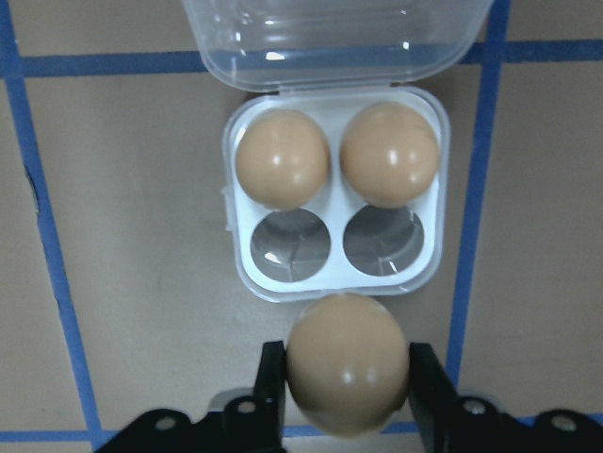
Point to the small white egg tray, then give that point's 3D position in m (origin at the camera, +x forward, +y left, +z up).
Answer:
(334, 283), at (0.225, -0.015, -0.029)

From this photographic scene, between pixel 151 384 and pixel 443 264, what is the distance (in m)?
0.197

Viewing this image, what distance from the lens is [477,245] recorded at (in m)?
0.249

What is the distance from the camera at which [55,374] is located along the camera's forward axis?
0.276m

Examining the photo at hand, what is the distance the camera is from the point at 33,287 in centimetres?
25.5

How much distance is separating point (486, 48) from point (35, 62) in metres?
0.220

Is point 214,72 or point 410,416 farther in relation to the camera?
point 410,416

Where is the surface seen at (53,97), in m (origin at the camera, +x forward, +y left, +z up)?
(0.218, 0.126, 0.065)

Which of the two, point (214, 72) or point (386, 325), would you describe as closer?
point (386, 325)

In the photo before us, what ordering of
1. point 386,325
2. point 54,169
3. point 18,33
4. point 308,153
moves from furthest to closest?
point 54,169 → point 18,33 → point 308,153 → point 386,325

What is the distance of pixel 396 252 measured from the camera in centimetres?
22.9

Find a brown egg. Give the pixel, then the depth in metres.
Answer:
(349, 360), 0.129 metres

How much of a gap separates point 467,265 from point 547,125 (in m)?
0.086

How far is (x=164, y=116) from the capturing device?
22.2cm

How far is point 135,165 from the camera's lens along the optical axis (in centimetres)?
23.0

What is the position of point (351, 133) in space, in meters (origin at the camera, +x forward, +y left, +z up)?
(0.184, -0.020, 0.039)

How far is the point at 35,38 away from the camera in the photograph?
0.208m

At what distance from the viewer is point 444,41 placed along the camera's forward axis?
8.25 inches

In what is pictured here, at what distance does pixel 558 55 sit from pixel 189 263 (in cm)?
22.1
